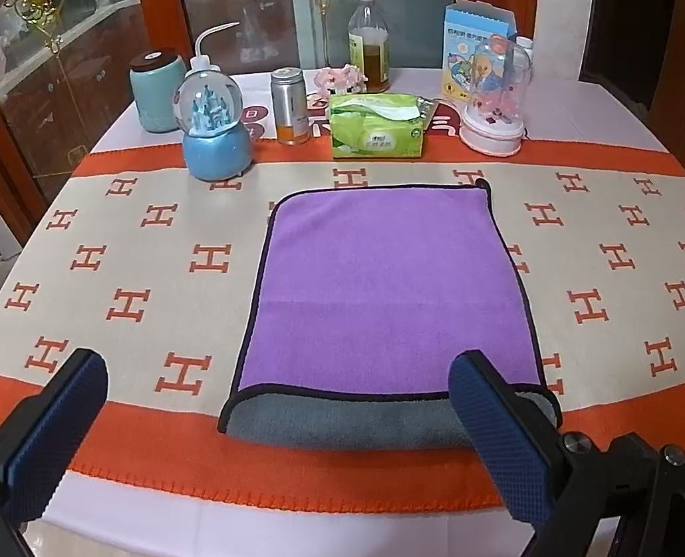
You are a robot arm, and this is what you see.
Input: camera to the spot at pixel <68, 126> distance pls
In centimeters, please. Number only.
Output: 94.8
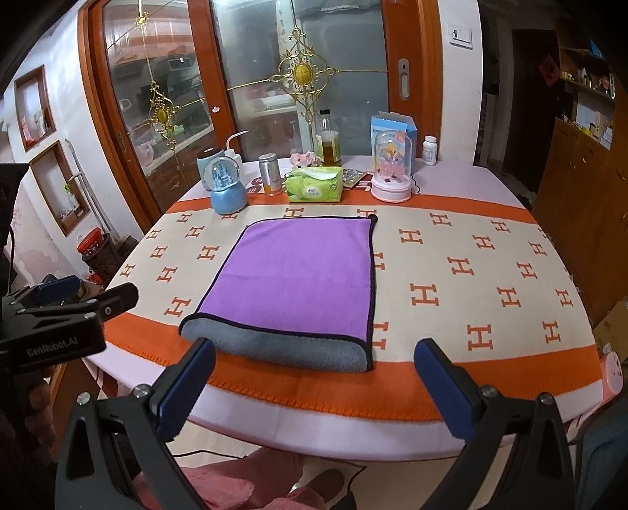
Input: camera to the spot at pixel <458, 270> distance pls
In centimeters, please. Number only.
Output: 38.7
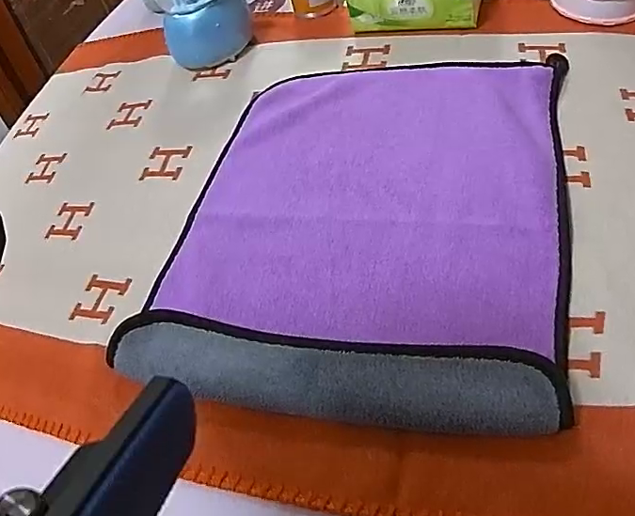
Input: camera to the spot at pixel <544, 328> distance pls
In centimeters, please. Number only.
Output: 32.6
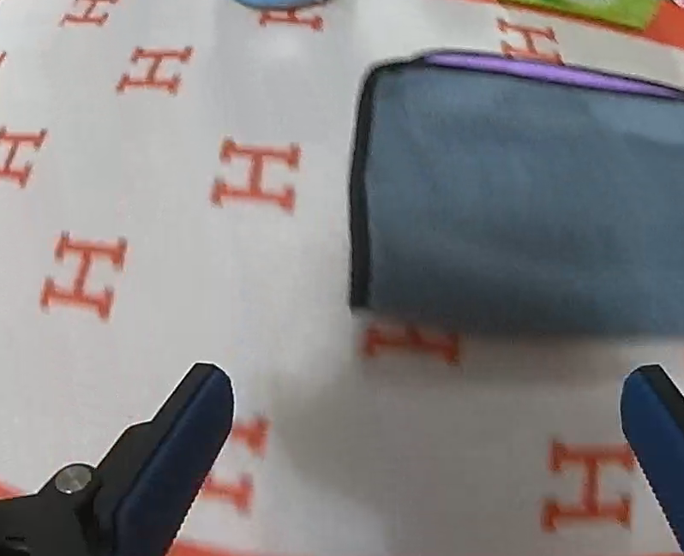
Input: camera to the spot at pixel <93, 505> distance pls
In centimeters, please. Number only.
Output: 7.4
